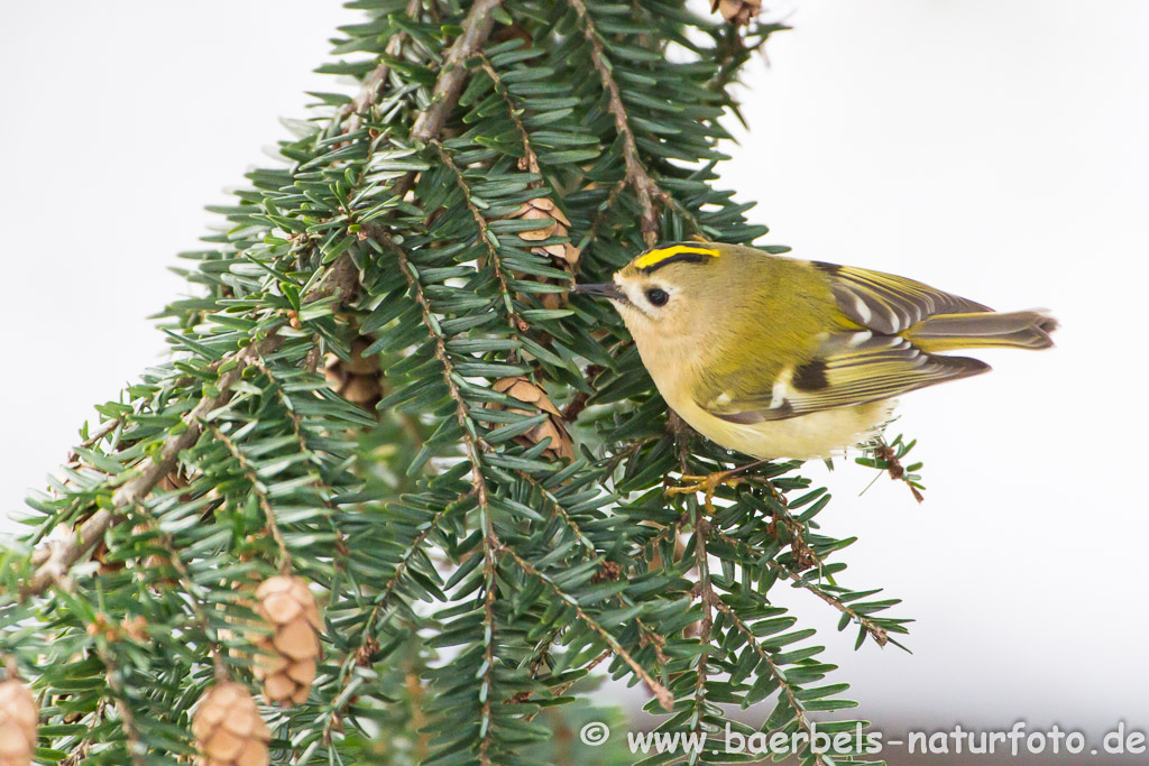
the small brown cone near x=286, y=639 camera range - 215 mm.
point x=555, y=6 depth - 299 mm.
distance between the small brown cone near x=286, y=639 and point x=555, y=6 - 162 mm.
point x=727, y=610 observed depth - 272 mm.
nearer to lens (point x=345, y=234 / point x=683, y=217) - Point x=345, y=234.
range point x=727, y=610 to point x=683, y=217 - 97 mm.
